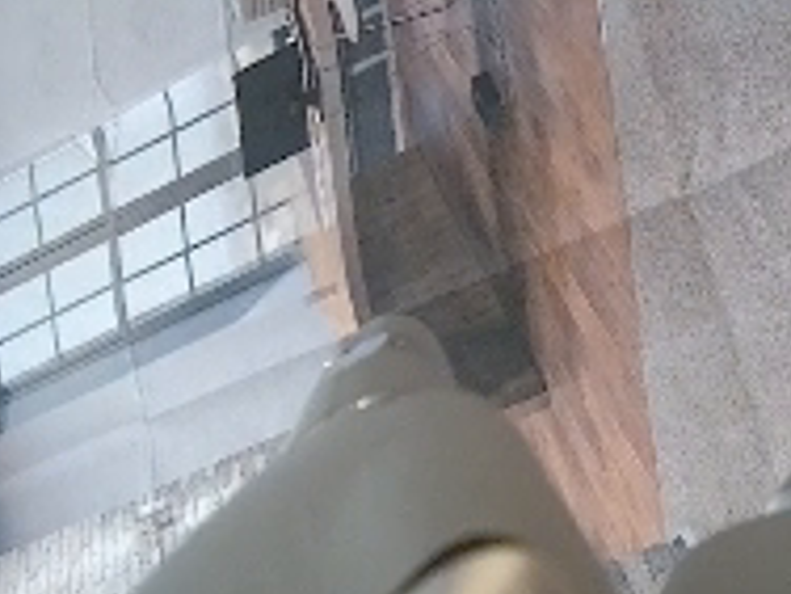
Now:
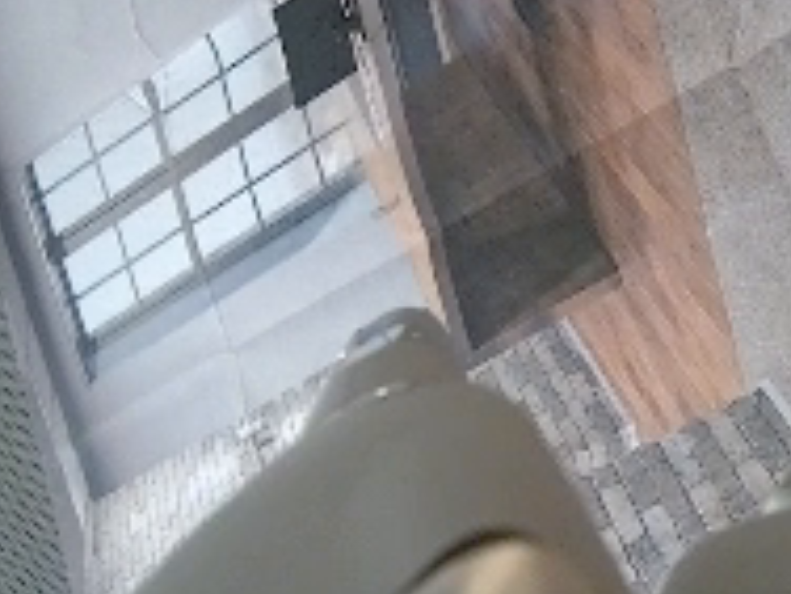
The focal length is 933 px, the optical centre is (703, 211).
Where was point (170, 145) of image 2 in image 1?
[112, 198]
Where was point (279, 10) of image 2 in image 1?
[240, 76]
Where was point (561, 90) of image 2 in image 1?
[512, 196]
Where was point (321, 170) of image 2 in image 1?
[261, 245]
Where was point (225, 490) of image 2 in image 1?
[118, 567]
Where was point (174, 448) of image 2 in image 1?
[74, 517]
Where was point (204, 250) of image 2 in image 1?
[131, 312]
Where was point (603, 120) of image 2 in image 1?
[551, 232]
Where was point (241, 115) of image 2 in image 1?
[187, 178]
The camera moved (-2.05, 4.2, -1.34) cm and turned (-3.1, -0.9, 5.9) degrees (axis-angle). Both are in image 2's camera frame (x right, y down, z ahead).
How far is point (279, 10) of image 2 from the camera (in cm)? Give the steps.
Match in image 1: (240, 76)
Lens distortion: small, but non-square pixels can throw off triangulation
Depth by eye ≈ 66.7 cm
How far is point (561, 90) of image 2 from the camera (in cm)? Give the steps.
Match in image 1: (512, 196)
Lens distortion: small, but non-square pixels can throw off triangulation
Depth by eye ≈ 58.6 cm
